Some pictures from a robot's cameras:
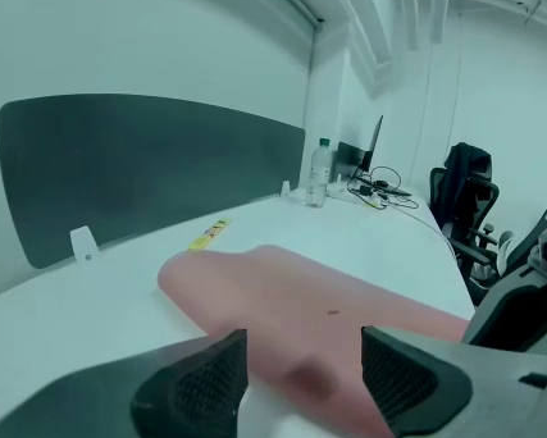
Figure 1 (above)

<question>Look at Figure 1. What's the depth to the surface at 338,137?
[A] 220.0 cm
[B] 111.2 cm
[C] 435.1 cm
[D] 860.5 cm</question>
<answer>[B] 111.2 cm</answer>
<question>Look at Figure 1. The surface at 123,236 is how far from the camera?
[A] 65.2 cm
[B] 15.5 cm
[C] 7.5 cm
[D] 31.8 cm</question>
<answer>[D] 31.8 cm</answer>
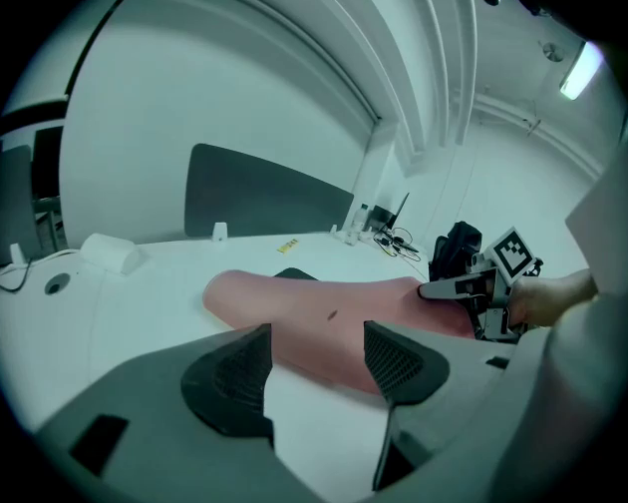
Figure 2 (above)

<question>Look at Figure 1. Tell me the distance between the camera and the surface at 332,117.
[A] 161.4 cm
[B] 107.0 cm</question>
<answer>[B] 107.0 cm</answer>
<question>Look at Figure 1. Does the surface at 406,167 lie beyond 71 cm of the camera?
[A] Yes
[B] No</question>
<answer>[A] Yes</answer>
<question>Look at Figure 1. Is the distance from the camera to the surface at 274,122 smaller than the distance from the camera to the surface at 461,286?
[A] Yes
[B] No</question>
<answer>[B] No</answer>
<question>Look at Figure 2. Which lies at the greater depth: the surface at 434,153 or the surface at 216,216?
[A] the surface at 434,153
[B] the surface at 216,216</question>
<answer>[A] the surface at 434,153</answer>
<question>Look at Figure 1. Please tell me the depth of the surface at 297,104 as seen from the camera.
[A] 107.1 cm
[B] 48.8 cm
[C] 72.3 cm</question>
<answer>[A] 107.1 cm</answer>
